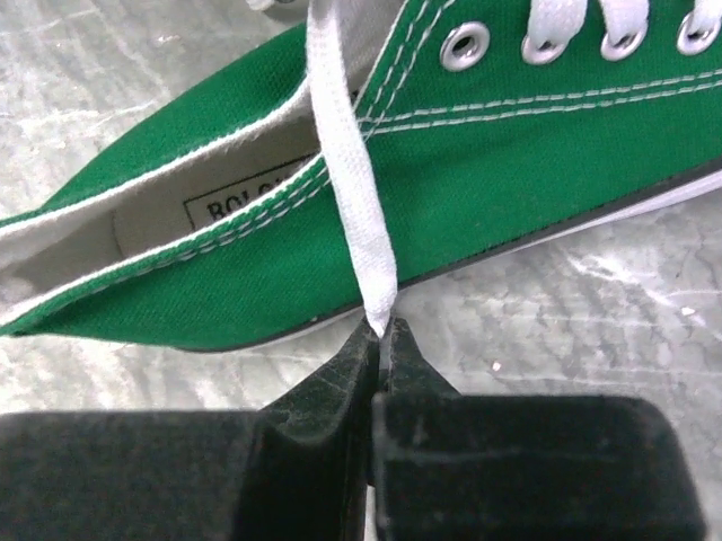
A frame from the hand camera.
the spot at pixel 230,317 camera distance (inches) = 4.5
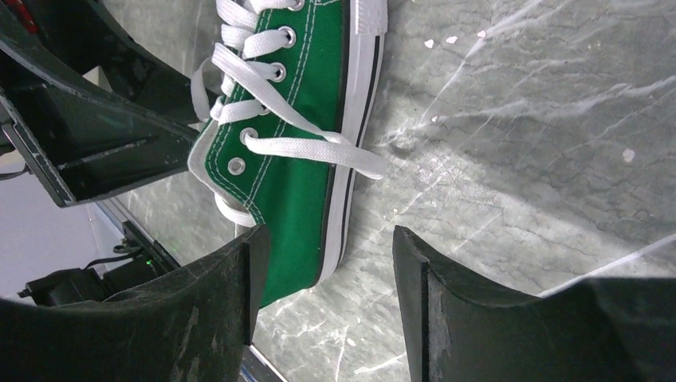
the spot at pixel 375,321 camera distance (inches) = 9.9
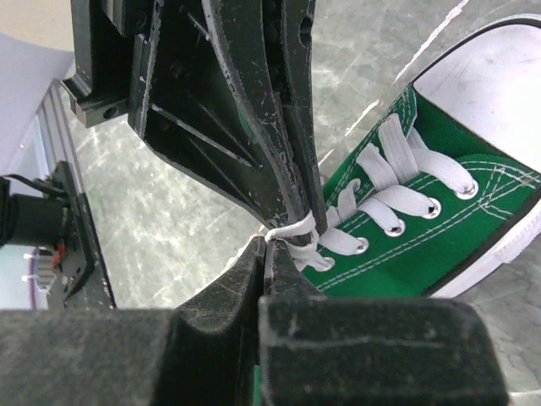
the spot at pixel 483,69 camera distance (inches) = 6.0
